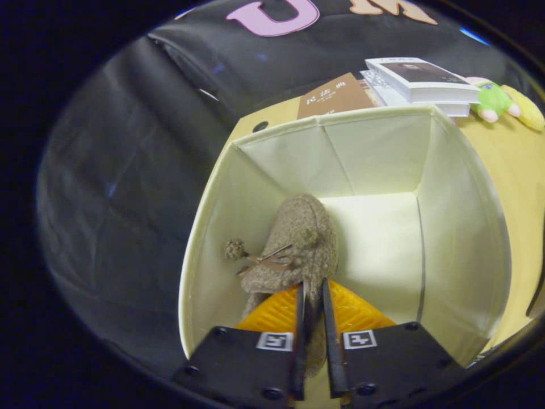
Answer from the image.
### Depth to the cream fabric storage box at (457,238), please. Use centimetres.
7.8 centimetres

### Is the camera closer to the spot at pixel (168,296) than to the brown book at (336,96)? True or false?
False

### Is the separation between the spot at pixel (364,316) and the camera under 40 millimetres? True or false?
False

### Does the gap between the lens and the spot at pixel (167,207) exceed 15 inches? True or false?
True

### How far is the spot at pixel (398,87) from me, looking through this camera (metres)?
0.201 metres

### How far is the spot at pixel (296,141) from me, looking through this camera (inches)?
6.3 inches

